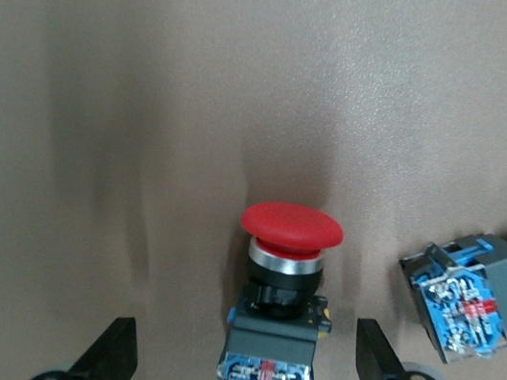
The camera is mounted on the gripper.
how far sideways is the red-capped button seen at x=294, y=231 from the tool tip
1.8 centimeters right.
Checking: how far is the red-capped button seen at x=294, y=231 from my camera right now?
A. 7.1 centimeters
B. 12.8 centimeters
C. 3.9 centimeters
B. 12.8 centimeters
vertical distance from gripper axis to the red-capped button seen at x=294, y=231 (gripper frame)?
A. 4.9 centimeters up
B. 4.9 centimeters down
A. 4.9 centimeters up
